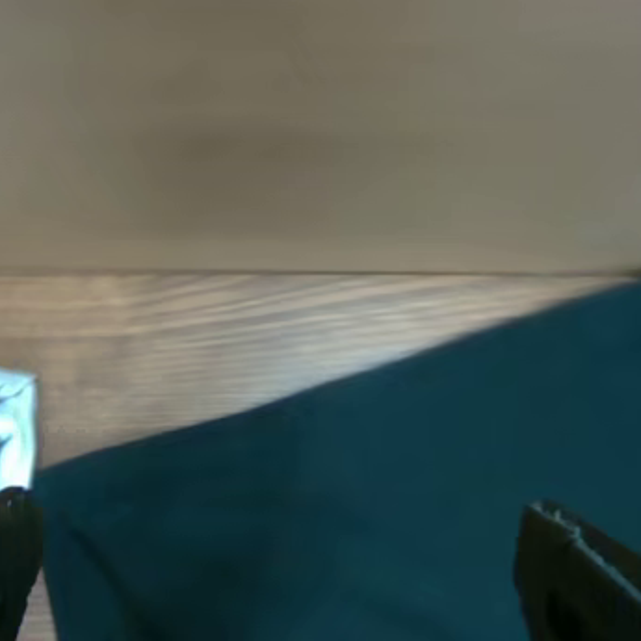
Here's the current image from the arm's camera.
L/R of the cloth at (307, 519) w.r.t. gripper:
right
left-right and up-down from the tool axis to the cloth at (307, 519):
2cm right, 20cm down
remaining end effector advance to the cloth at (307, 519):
20cm
